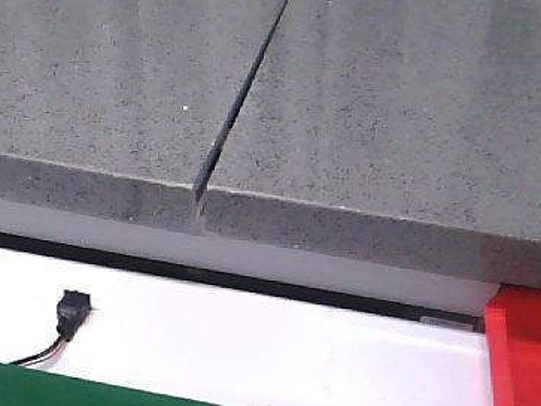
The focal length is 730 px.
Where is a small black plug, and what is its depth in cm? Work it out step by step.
Pixel: (73, 308)
Edge pixels: (59, 333), (82, 292)
Size in the image = √((82 - 59)² + (333 - 292)²) = 47 px
Actual size ≈ 3.5 cm
Depth = focal length · actual size / size in the image = 730 · 3.5 / 47 = 54.4 cm
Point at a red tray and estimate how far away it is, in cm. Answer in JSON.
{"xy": [537, 330], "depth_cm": 53.0}
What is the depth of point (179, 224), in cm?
53.2
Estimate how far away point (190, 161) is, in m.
0.530
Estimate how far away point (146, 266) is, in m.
0.588
